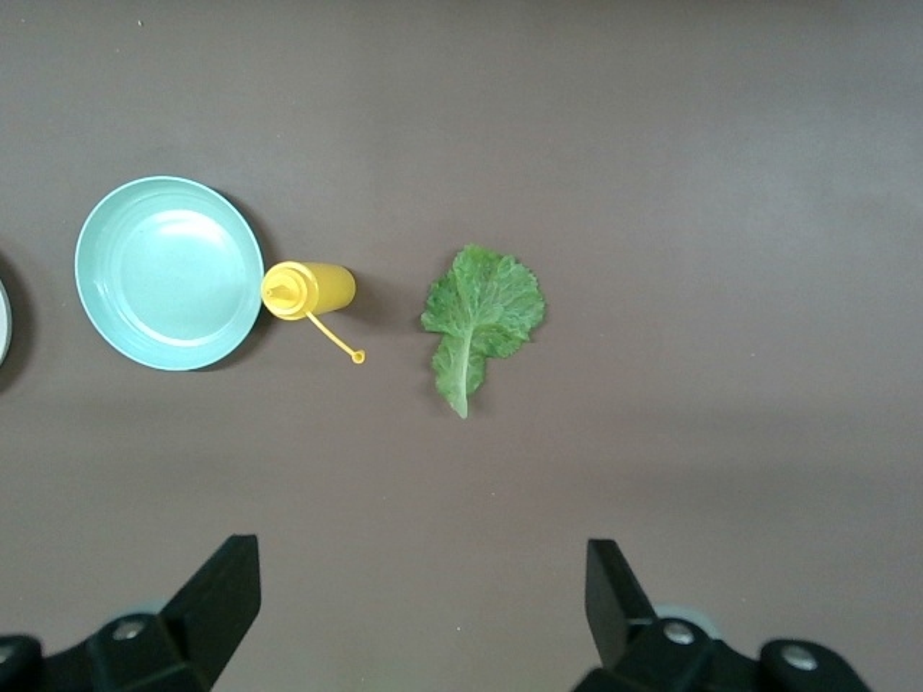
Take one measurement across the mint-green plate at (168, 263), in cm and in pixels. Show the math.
True size ~ 19.9 cm
Opposite edges: (169, 178), (169, 369)
Size in the image = 369 - 178 = 191 px
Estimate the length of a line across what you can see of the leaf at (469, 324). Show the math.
True size ~ 14.0 cm
Opposite edges: (434, 369), (519, 263)
Size in the image = sqrt((519 - 434)**2 + (369 - 263)**2) = 136 px
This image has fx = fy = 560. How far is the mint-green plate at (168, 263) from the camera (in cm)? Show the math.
Depth = focal length * true size / size in the image = 560 * 19.9 / 191 = 58.3 cm
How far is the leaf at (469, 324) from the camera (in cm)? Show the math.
Depth = focal length * true size / size in the image = 560 * 14.0 / 136 = 57.6 cm
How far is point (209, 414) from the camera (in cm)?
61.8
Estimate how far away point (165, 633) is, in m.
0.109
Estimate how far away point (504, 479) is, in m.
0.617
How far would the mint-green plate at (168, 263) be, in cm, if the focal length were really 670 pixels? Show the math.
Depth = focal length * true size / size in the image = 670 * 19.9 / 191 = 69.8 cm
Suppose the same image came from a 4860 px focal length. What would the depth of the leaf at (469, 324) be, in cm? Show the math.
Depth = focal length * true size / size in the image = 4860 * 14.0 / 136 = 500.3 cm
